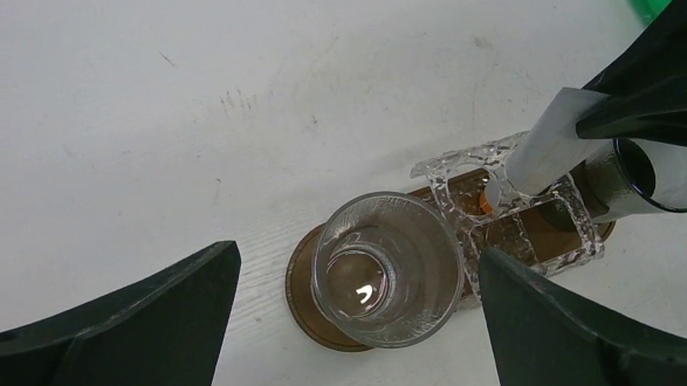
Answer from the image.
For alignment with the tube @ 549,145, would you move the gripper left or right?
Right
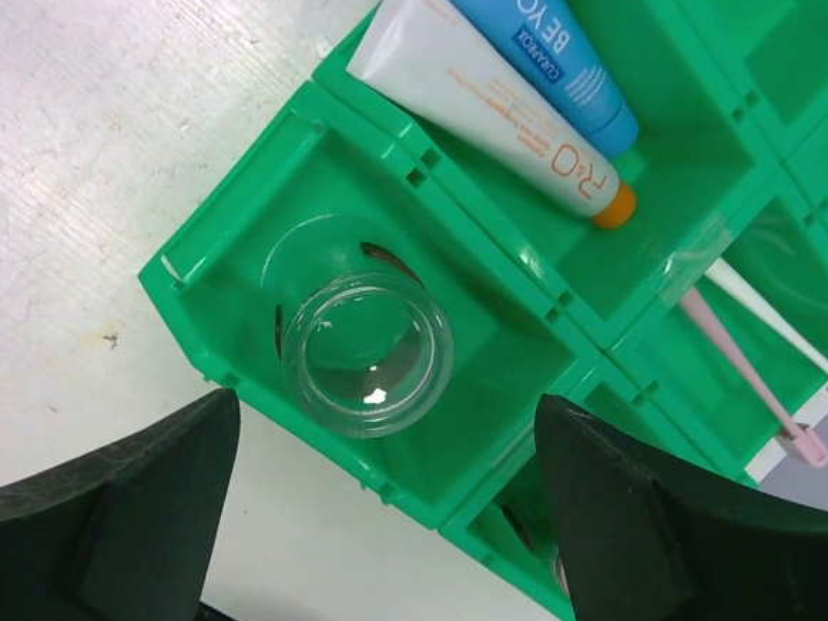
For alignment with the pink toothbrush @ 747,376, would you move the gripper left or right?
Right
